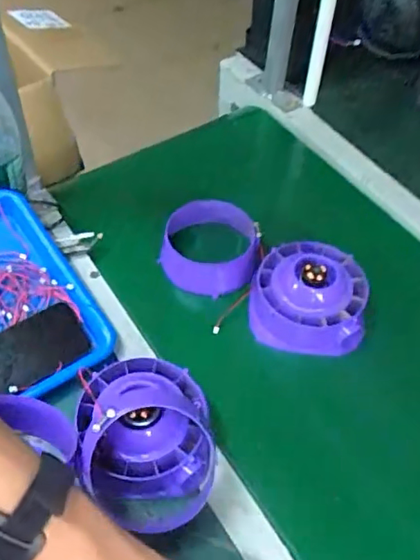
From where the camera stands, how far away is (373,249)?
0.793 meters

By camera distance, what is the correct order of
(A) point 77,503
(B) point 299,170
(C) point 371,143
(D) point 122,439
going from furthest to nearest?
1. (C) point 371,143
2. (B) point 299,170
3. (D) point 122,439
4. (A) point 77,503

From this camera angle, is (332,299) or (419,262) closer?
(332,299)

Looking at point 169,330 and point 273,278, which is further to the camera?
point 169,330

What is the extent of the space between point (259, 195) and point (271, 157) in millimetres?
61

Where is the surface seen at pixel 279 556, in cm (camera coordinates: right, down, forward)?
(6.4, 25.6, 49.9)

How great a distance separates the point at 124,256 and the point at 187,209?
0.236 metres

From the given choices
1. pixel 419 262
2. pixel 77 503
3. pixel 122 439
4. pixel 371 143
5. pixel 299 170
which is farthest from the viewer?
pixel 371 143

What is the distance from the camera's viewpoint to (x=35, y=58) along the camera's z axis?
1.004 meters

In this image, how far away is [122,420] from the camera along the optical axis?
0.505m

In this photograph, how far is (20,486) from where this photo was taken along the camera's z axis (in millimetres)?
297

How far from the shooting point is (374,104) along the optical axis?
2.997 feet

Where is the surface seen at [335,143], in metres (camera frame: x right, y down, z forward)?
(0.188, -0.205, 0.847)

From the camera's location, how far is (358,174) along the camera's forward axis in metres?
0.805

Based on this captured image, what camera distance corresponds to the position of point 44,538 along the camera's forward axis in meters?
0.303

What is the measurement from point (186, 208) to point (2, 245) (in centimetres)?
24.5

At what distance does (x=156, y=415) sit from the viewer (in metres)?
0.509

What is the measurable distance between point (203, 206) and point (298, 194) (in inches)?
7.46

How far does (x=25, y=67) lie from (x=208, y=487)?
833 millimetres

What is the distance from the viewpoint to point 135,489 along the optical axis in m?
0.530

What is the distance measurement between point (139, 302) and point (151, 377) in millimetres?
414

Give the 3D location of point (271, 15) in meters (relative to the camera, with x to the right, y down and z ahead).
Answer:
(0.107, -0.464, 0.992)
